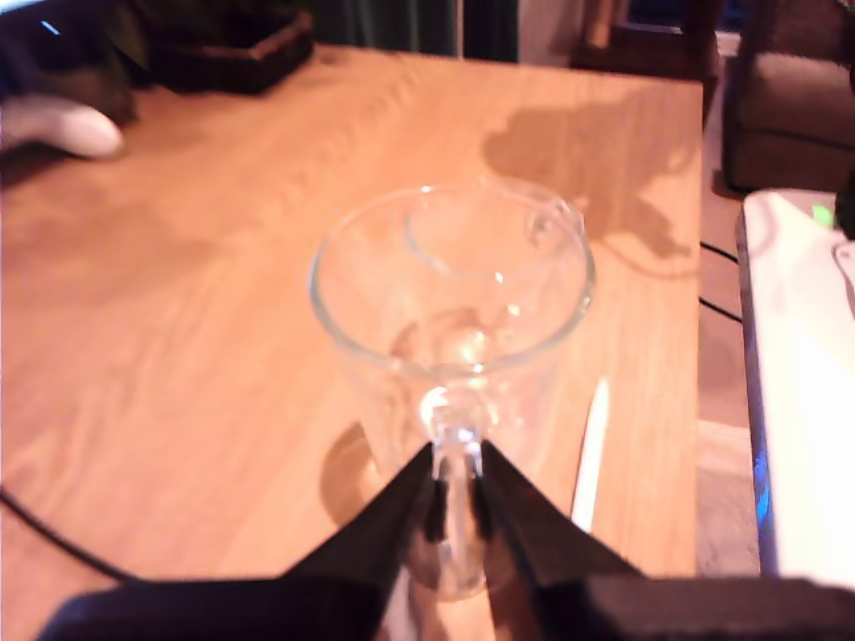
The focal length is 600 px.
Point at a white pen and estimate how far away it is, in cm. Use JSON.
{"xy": [597, 414], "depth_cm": 29.0}
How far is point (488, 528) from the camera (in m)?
0.107
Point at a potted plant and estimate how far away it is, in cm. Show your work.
Location: (230, 56)
Endpoints: (146, 46), (311, 46)
Size in pixels = 311 - 146 = 165 px
Actual size ≈ 15.5 cm
Depth = focal length · actual size / size in pixels = 600 · 15.5 / 165 = 56.4 cm
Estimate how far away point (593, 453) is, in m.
0.273
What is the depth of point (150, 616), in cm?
5.5
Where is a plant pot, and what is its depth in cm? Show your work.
Location: (182, 67)
Endpoints: (153, 73), (312, 46)
Size in pixels = √((312 - 153)² + (73 - 46)²) = 161 px
Actual size ≈ 15.5 cm
Depth = focal length · actual size / size in pixels = 600 · 15.5 / 161 = 57.8 cm
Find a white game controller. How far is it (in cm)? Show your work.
Location: (60, 123)
Endpoints: (59, 148), (64, 98)
Size in pixels = √((64 - 59)² + (148 - 98)²) = 50 px
Actual size ≈ 3.9 cm
Depth = focal length · actual size / size in pixels = 600 · 3.9 / 50 = 46.8 cm
